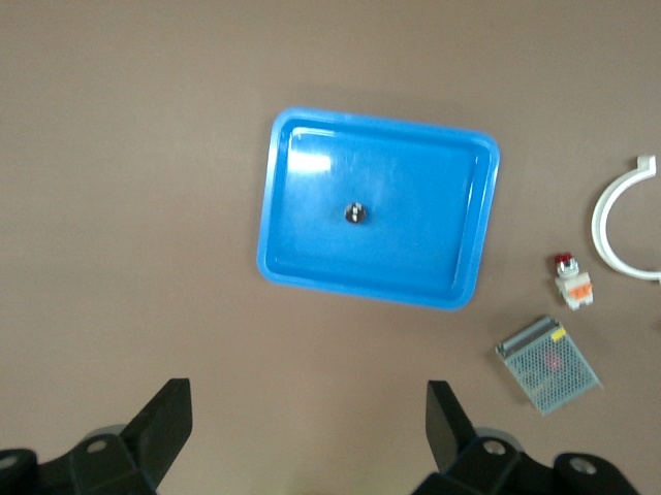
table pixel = (x=307, y=429)
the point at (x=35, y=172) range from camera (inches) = 25
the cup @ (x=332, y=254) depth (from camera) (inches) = Cup not found
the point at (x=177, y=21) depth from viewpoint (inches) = 23
